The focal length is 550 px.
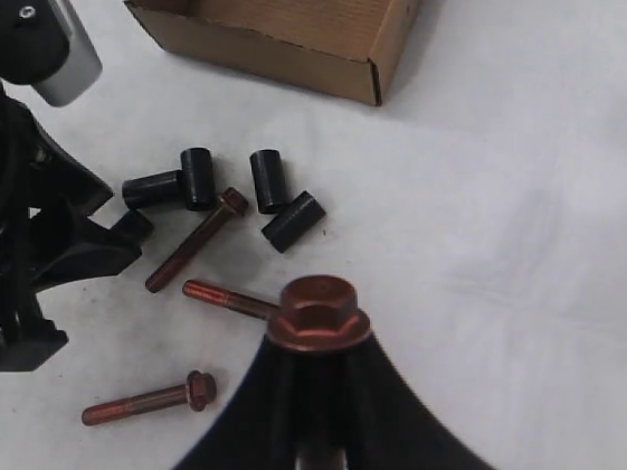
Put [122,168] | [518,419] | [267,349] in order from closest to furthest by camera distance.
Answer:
[267,349] < [518,419] < [122,168]

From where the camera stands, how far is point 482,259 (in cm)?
29.3

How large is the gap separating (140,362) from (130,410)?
0.03 metres

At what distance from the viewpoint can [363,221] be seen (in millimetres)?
308

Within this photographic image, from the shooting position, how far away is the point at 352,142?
31.8 cm

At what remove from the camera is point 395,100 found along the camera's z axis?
31.8cm

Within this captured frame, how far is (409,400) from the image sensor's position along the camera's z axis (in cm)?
8.8

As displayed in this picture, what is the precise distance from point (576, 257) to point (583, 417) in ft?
0.25

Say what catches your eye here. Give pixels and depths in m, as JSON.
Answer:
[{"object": "copper bolt", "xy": [320, 312], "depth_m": 0.098}, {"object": "cardboard box", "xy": [255, 50], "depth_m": 0.302}]

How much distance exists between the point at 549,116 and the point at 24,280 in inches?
10.55

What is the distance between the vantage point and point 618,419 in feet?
0.88

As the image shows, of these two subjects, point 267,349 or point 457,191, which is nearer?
point 267,349

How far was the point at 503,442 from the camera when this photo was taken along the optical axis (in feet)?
0.90

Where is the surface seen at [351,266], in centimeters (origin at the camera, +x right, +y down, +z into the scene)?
(2.1, 1.7, 30.4)

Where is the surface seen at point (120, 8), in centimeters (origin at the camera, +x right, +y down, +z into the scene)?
(-12.9, -15.2, 36.1)

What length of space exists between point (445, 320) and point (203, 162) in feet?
0.52

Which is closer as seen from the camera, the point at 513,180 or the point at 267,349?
the point at 267,349

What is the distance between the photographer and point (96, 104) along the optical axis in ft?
1.15
